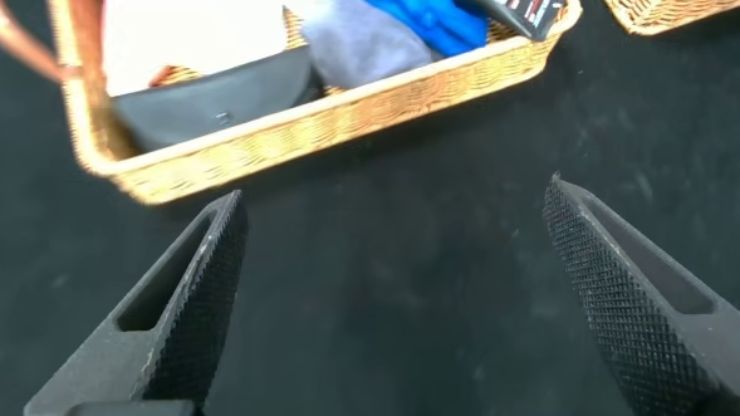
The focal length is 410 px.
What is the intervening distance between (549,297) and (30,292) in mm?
415

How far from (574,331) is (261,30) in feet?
1.19

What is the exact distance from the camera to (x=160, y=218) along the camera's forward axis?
0.34 metres

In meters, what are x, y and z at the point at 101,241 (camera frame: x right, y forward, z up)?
(-0.224, 0.332, -0.028)

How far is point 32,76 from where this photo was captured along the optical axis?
38.3 cm

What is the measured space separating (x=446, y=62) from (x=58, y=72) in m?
0.29

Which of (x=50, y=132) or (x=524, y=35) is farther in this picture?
(x=50, y=132)

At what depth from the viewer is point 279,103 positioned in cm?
33.0

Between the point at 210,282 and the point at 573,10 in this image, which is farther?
the point at 573,10

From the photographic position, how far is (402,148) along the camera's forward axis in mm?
362

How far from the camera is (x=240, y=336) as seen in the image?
1.013 feet

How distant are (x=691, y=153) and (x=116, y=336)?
0.45 m

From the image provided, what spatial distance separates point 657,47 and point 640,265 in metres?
0.42

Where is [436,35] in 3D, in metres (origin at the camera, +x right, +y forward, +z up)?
(0.056, 0.342, 0.144)

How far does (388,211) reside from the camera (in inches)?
13.51

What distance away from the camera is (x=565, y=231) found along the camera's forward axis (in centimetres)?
11.4

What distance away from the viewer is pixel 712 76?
1.279ft

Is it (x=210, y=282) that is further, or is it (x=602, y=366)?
(x=602, y=366)

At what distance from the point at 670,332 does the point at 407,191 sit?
0.914 ft

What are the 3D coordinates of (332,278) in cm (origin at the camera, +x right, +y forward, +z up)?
(-3.0, 32.4, -5.6)

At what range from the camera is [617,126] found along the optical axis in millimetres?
372

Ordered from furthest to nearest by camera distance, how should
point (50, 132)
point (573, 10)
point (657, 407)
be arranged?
point (50, 132)
point (573, 10)
point (657, 407)

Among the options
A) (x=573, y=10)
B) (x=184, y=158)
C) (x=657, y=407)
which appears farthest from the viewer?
(x=573, y=10)
